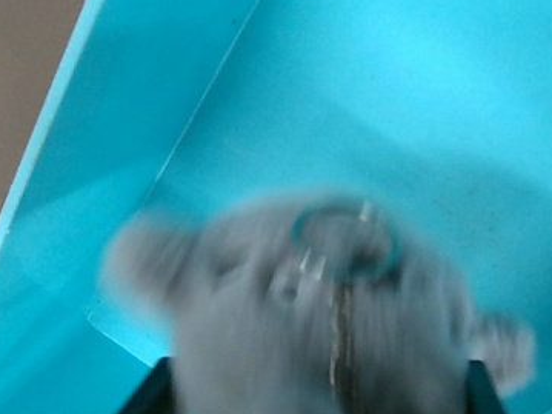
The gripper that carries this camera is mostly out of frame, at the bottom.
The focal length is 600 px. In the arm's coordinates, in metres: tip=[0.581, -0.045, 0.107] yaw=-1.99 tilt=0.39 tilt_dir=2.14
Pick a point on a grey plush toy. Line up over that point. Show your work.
Grey plush toy: at (315, 380)
Where the gripper would land: (321, 404)
Error right in the picture ≈ 0.003 m
Error up in the picture ≈ 0.019 m
Picture right, in the arm's axes = (cos(yaw), sin(yaw)) = (cos(-1.99), sin(-1.99)) = (-0.407, -0.913)
Picture up, in the arm's axes = (-sin(yaw), cos(yaw)) = (0.913, -0.407)
Move = error right * picture right + error up * picture up = 0.003 * (-0.407, -0.913) + 0.019 * (0.913, -0.407) = (0.016, -0.010) m
New position = tip + move = (0.581, -0.045) + (0.016, -0.010) = (0.597, -0.055) m
Length of the move = sqrt(0.016^2 + (-0.010)^2) = 0.019 m
Lined up to begin with (within 0.02 m)? 0.019 < 0.02, so yes
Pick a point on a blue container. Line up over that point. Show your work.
Blue container: at (94, 97)
Where the gripper would land: (321, 404)
Error right in the picture ≈ -0.071 m
Error up in the picture ≈ 0.078 m
Picture right, in the arm's axes = (cos(yaw), sin(yaw)) = (cos(-1.99), sin(-1.99)) = (-0.407, -0.913)
Picture up, in the arm's axes = (-sin(yaw), cos(yaw)) = (0.913, -0.407)
Move = error right * picture right + error up * picture up = -0.071 * (-0.407, -0.913) + 0.078 * (0.913, -0.407) = (0.100, 0.033) m
New position = tip + move = (0.581, -0.045) + (0.100, 0.033) = (0.681, -0.012) m
Length of the move = sqrt(0.100^2 + 0.033^2) = 0.105 m
Lined up to begin with (within 0.02 m)? 0.105 >= 0.02, so no
